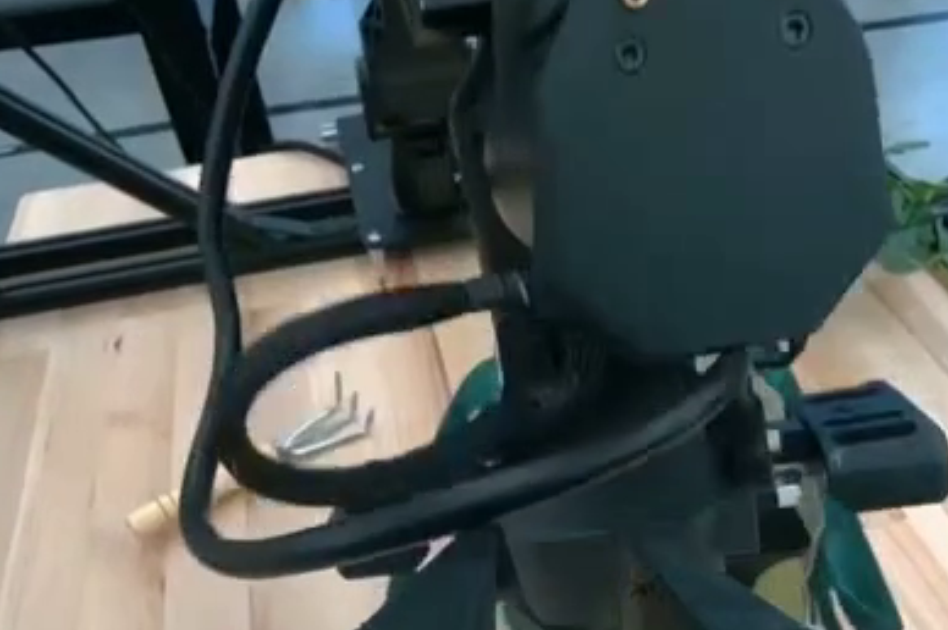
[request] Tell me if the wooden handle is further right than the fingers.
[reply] no
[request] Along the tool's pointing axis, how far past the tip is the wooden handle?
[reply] roughly 12.2 inches
